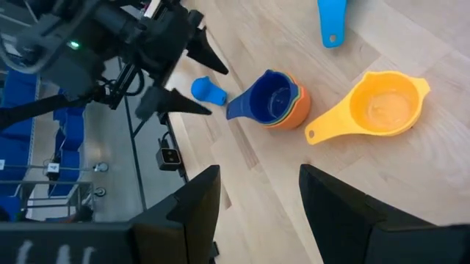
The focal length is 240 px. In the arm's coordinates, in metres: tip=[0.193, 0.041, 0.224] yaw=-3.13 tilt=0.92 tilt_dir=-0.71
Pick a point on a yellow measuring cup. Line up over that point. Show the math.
Yellow measuring cup: pixel (377, 111)
Spot straight below the gripper: (386, 178)
Gap right in the image ~ 0.000 m
Gap up in the image ~ 0.080 m
Image right, in the arm's axes = (cos(yaw), sin(yaw)) = (cos(-3.13), sin(-3.13)) = (-1.000, -0.012)
Image up, in the arm's axes = (-sin(yaw), cos(yaw)) = (0.012, -1.000)
Move = gap right * image right + gap up * image up = 0.000 * (-1.000, -0.012) + 0.080 * (0.012, -1.000) = (0.001, -0.080) m
Target = tip + move = (0.193, 0.041) + (0.001, -0.080) = (0.194, -0.039) m
Length of the move = sqrt(0.001**2 + (-0.080)**2) = 0.080 m
Lined up before moving (within 0.02 m)? 0.080 >= 0.02, so no
